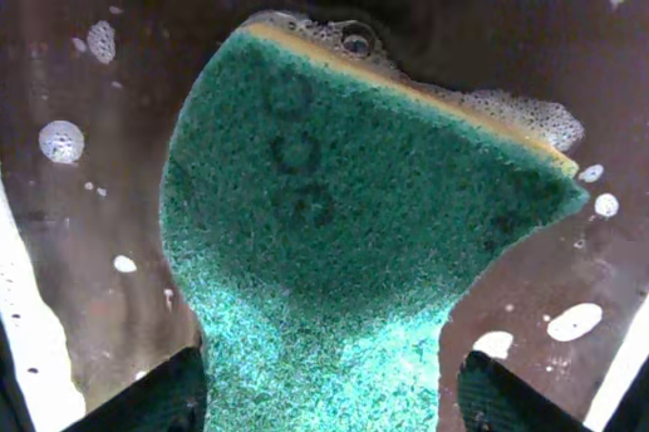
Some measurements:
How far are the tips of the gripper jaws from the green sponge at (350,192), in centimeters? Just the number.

4.7

